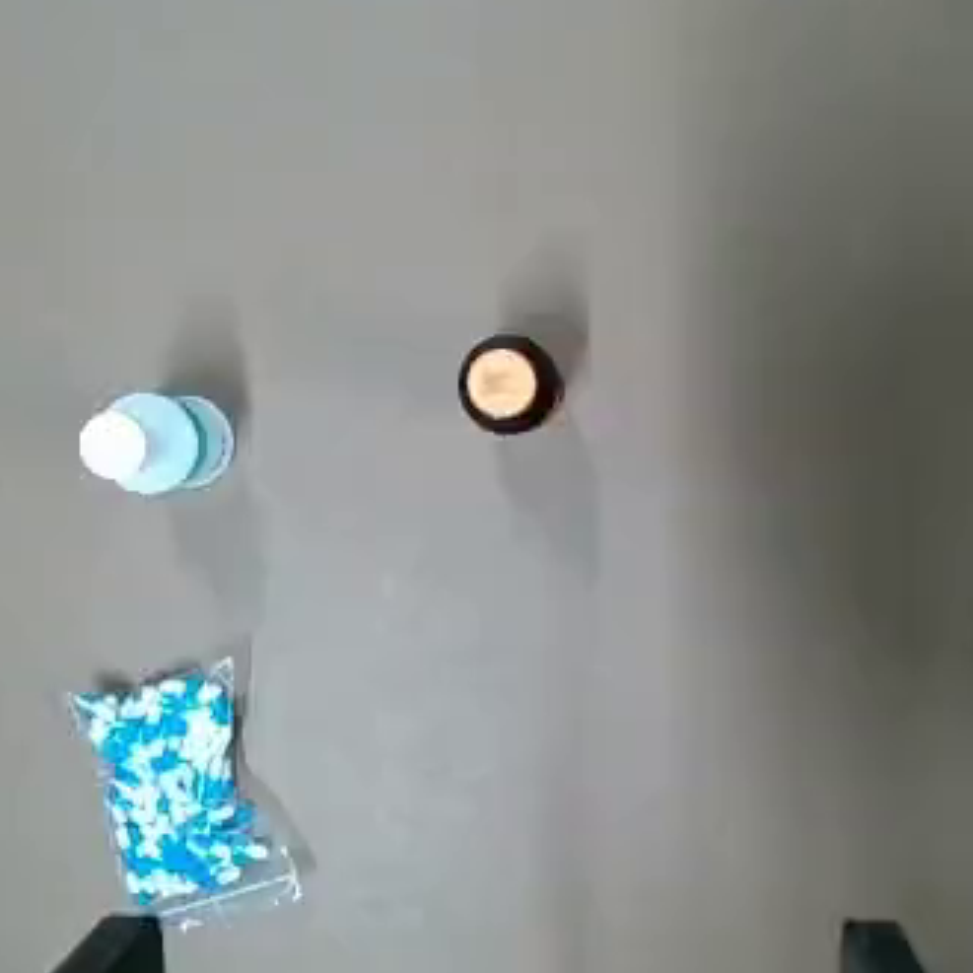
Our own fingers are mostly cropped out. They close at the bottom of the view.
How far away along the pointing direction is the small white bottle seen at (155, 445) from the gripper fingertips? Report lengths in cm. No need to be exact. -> 36 centimetres
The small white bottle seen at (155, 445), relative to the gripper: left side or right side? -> Left
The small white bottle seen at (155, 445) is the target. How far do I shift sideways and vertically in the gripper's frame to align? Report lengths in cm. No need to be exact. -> 18 centimetres left, 6 centimetres up
